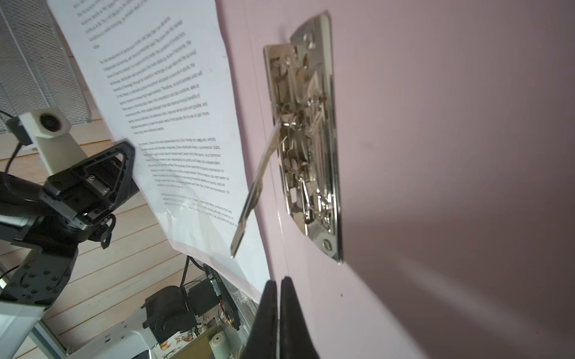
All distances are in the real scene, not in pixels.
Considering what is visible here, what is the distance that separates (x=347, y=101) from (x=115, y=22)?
0.663 feet

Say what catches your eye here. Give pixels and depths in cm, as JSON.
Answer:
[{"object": "silver clip", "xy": [311, 140], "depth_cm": 9.0}]

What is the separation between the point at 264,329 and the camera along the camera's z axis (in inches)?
2.58

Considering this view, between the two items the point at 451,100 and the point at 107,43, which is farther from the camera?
the point at 107,43

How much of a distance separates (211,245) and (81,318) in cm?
73.0

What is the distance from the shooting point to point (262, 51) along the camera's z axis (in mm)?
90

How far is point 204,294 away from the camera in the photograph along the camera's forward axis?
442mm

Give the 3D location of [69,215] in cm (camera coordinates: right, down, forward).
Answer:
(-23.7, 4.3, 23.4)

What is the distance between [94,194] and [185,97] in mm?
201

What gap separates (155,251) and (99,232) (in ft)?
1.468

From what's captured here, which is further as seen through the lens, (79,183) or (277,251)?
(79,183)

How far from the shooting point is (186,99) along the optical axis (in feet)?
0.491

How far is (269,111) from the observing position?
0.103 meters

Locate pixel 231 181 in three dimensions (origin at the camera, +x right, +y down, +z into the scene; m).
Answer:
(-0.033, 0.004, 0.156)

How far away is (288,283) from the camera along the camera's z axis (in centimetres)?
9.0

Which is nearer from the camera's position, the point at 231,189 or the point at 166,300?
the point at 231,189

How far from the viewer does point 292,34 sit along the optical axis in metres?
0.075

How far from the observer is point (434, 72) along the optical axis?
0.154ft
